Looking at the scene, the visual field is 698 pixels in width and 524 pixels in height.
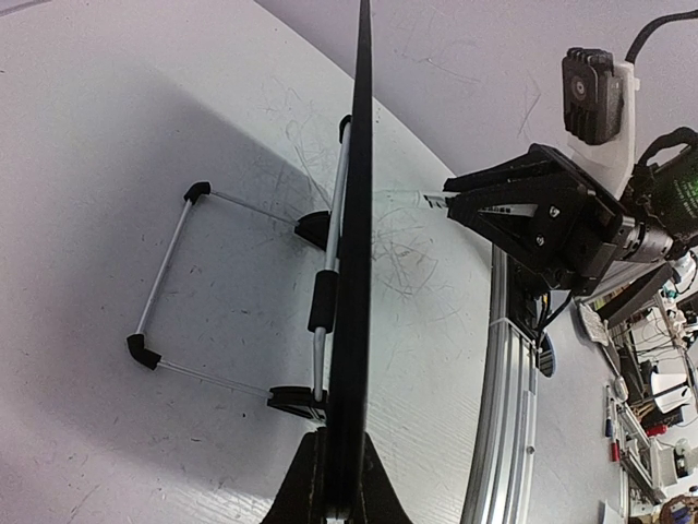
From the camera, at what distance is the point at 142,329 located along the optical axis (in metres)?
0.217

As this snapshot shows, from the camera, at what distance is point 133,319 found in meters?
0.217

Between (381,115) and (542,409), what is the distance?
0.521 meters

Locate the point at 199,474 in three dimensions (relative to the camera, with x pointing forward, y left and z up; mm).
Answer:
(192, 88, -136)

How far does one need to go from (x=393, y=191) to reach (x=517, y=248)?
0.919ft

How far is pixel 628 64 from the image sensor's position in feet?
0.480

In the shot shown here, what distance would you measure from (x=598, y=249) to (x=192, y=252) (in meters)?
0.278

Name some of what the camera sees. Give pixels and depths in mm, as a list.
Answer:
- board [354, 274]: 70 mm

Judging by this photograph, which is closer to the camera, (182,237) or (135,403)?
(135,403)

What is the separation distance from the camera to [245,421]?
0.229 meters

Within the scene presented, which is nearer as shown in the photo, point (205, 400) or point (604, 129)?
point (604, 129)

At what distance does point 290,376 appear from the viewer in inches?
10.50

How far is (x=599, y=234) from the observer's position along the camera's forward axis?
0.184 m

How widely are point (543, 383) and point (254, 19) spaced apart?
0.733 metres

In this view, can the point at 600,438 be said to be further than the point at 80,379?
Yes

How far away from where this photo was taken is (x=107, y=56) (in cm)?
30.2

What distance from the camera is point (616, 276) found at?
0.788 feet

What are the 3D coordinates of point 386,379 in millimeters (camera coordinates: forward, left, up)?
(319, -42, -111)
